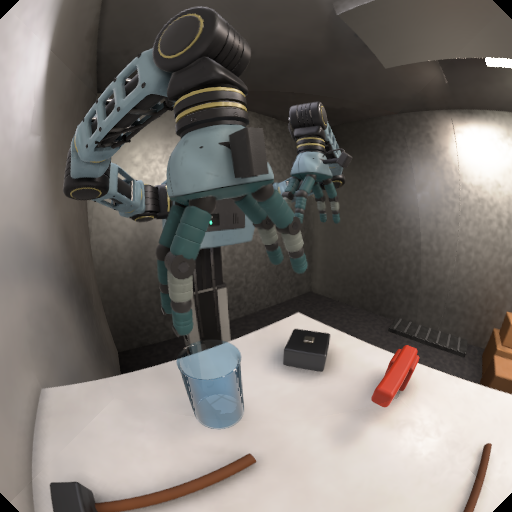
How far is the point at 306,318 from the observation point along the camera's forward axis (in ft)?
1.985

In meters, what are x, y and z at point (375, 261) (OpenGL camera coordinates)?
(1.415, -0.065, -2.215)

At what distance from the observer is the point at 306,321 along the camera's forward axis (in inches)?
23.13

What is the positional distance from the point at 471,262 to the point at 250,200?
2.362m

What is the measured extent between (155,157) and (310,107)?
5.442 ft

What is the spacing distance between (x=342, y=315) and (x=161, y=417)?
2438mm

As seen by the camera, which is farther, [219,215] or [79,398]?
[219,215]

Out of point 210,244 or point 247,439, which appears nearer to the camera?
point 247,439

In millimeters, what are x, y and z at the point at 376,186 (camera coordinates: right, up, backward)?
(1381, 797, -2047)

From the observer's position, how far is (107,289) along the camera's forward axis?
1482 millimetres

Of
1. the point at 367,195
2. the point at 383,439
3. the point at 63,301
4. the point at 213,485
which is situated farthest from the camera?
the point at 367,195

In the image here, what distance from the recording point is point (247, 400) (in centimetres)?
31.3

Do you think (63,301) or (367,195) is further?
(367,195)

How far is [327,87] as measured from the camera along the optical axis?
139.5 cm

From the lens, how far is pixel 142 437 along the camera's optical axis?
0.207m

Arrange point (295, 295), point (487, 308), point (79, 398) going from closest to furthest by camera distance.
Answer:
point (79, 398) → point (487, 308) → point (295, 295)

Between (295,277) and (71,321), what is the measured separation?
8.612 feet

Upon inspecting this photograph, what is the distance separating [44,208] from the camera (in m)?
0.432

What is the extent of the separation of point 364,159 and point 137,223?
98.65 inches

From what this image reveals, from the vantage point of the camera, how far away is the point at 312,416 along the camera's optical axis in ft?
0.881

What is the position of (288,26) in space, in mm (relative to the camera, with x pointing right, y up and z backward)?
(192, 1359, -694)

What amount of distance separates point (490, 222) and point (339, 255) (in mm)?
1939

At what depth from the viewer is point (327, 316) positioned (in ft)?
7.668
